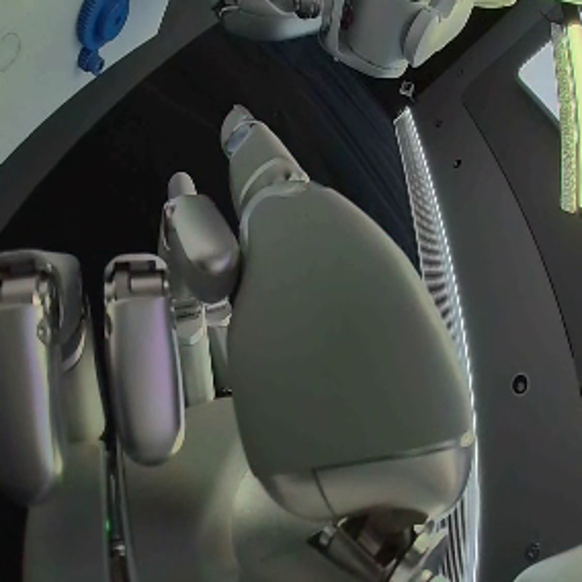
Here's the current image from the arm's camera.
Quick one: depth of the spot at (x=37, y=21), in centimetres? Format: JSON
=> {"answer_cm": 9.3}
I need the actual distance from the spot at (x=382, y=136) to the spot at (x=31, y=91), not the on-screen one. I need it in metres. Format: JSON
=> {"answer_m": 2.657}
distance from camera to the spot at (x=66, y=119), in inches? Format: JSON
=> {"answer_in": 8.5}
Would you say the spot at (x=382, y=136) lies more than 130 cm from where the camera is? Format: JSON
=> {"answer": true}
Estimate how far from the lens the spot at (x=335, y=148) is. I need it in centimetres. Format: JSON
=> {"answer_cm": 146.9}
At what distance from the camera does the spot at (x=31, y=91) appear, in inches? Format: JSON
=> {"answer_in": 5.0}
